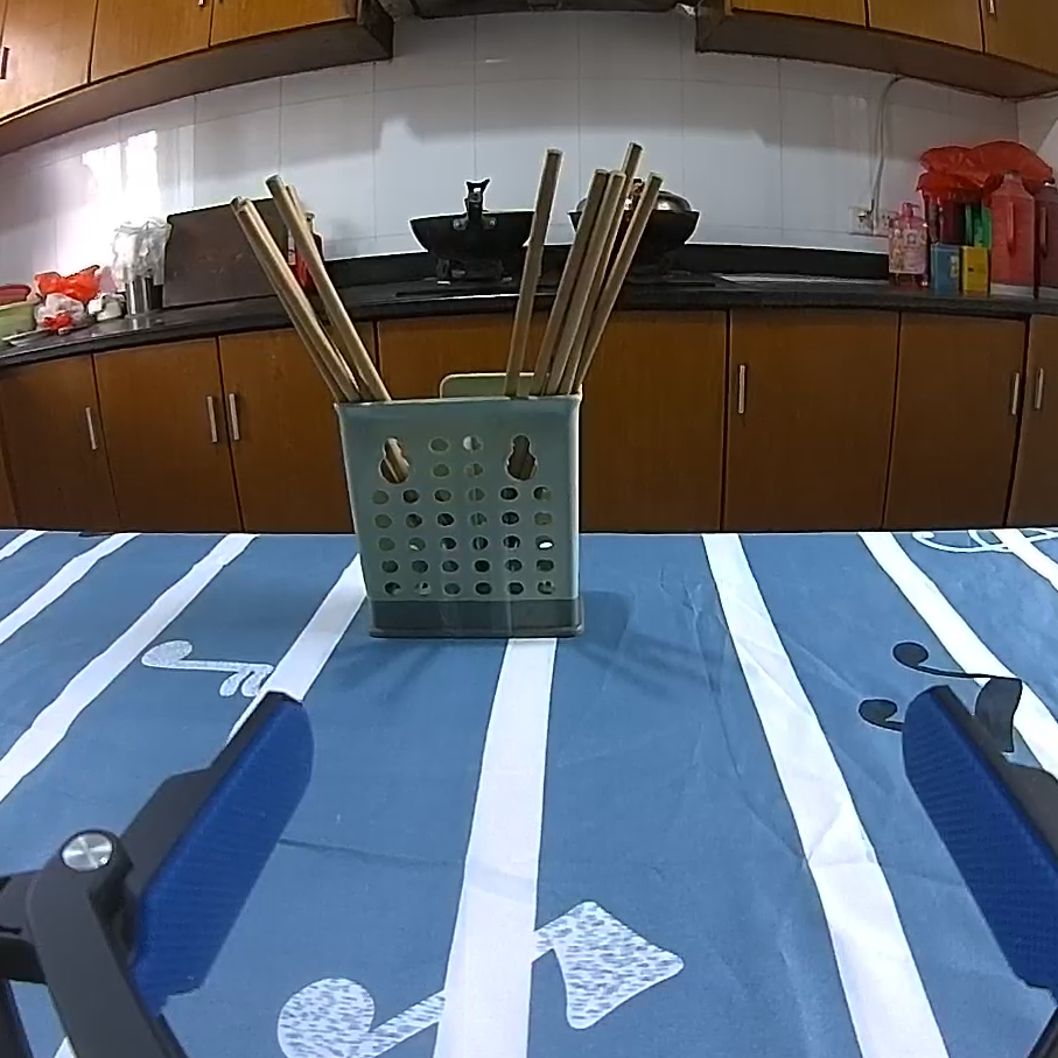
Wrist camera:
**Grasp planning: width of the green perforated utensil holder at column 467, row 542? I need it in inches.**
roughly 5.1 inches

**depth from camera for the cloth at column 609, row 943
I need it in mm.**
roughly 216 millimetres

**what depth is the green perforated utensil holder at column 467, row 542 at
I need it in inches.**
roughly 15.8 inches

